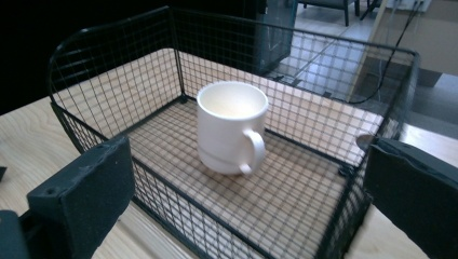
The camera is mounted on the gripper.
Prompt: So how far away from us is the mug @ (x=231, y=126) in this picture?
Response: 240 mm.

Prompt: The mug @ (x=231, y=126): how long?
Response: 115 mm.

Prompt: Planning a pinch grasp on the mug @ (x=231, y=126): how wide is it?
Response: 73 mm.

